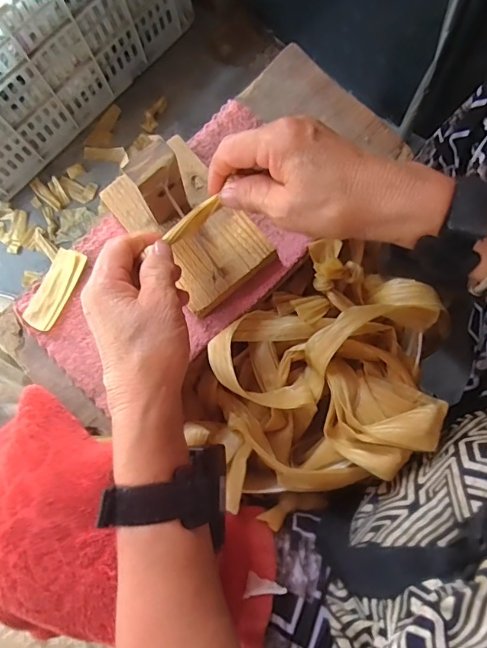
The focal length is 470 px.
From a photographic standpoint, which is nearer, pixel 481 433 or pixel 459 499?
pixel 459 499

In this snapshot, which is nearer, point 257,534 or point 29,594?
point 29,594

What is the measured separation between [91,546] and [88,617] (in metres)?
0.047

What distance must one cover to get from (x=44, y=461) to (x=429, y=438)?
28.5 centimetres

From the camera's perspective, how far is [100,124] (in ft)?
2.644

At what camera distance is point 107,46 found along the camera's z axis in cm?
72.9

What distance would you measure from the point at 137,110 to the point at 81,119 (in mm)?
96

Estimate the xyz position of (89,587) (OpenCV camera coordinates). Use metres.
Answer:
(-0.100, 0.171, 0.305)

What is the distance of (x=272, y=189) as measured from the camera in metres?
0.298

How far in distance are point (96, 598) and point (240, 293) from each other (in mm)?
249

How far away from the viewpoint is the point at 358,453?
37.8 centimetres

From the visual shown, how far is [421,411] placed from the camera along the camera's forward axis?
14.59 inches

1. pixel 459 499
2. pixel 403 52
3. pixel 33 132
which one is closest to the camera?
pixel 459 499

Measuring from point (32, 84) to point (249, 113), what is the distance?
427 millimetres

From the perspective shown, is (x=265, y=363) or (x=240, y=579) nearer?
(x=240, y=579)

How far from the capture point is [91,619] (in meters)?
0.309

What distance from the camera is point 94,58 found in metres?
0.718

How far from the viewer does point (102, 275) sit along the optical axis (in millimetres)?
301

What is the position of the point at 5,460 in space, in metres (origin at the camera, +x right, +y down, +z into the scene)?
(-0.169, 0.097, 0.335)

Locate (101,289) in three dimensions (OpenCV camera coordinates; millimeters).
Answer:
(-89, -22, 296)

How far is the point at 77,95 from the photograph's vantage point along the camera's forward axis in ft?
2.491

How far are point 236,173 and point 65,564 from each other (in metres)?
0.281

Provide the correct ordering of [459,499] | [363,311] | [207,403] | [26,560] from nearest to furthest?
[26,560]
[459,499]
[363,311]
[207,403]
